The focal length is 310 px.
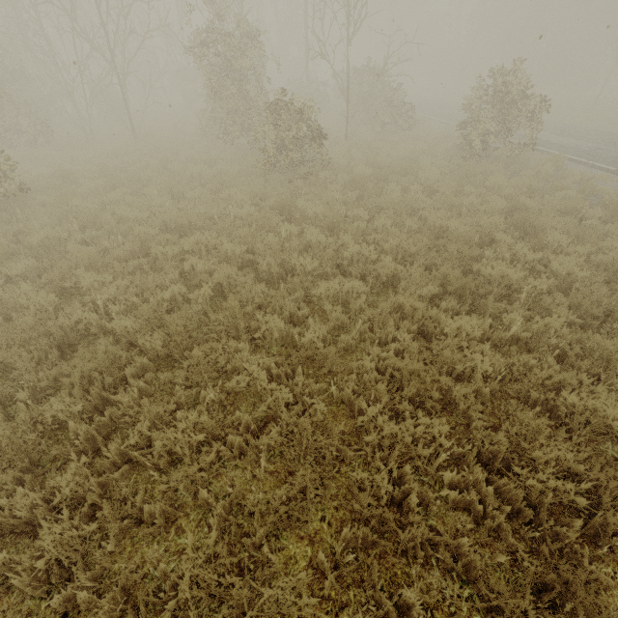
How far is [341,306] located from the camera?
581 cm

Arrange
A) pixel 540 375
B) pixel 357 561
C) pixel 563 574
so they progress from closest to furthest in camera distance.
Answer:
1. pixel 563 574
2. pixel 357 561
3. pixel 540 375

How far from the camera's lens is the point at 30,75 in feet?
54.5

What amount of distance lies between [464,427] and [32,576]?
180 inches

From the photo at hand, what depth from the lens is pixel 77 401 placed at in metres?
3.71

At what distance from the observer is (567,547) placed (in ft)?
9.29

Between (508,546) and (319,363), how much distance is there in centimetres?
284

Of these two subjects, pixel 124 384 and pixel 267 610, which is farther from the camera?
pixel 124 384

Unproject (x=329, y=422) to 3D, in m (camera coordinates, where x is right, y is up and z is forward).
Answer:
(0.26, -1.41, 3.85)

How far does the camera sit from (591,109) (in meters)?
23.7

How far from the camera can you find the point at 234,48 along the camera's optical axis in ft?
35.9

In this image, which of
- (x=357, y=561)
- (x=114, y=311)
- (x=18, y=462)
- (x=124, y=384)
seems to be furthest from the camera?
(x=114, y=311)

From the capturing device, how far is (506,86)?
11.7 meters

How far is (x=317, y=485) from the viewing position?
301 centimetres

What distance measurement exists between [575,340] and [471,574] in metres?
3.78

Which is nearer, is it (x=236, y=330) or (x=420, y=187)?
(x=236, y=330)

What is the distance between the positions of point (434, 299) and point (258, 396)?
3539mm

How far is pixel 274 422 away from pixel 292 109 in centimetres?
967

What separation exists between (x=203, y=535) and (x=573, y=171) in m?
16.0

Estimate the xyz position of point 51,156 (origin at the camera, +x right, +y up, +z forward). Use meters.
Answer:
(-10.71, 6.33, 12.86)

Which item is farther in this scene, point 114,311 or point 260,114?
point 260,114

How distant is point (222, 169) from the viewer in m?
11.6
